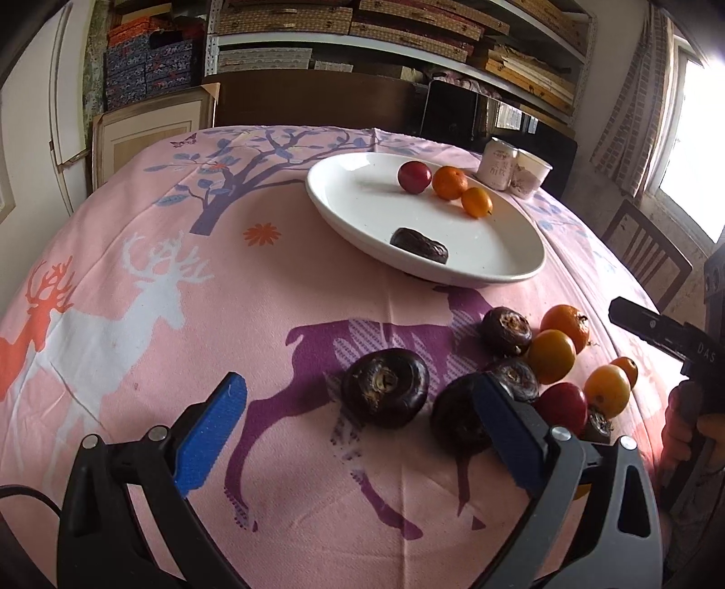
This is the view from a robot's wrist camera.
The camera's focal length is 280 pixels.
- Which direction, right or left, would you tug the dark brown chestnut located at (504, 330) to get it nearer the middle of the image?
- left
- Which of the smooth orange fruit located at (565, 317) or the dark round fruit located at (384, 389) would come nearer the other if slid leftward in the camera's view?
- the smooth orange fruit
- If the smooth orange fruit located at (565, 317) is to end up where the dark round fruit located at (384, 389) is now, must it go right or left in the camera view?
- left
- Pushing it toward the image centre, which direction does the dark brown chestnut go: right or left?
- left
